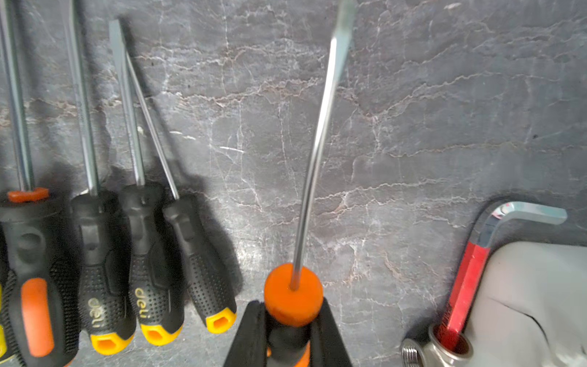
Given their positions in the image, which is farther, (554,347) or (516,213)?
(516,213)

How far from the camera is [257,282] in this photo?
0.523ft

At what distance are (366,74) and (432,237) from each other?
105mm

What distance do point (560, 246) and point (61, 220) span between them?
0.300 metres

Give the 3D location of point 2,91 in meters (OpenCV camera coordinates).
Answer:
(-0.149, -0.044, 0.119)

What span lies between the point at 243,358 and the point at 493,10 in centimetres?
18.6

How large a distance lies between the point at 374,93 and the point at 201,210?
11.7 cm

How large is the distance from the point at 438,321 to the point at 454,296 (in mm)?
27

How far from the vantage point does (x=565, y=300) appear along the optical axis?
0.125m

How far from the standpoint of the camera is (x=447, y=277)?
0.172m

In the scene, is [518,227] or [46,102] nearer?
[46,102]

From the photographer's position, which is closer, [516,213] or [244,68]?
[244,68]

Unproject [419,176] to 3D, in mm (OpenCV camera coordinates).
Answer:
(76, -4, 150)

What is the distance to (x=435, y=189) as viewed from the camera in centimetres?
15.4

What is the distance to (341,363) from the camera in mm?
69

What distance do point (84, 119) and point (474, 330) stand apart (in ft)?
0.854

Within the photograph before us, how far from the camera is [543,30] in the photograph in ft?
0.443

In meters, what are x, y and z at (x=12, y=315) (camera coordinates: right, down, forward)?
(-0.139, 0.061, 0.117)

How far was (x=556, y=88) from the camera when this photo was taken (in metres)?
0.144

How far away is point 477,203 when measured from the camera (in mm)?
159

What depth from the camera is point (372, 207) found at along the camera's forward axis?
15.3 centimetres
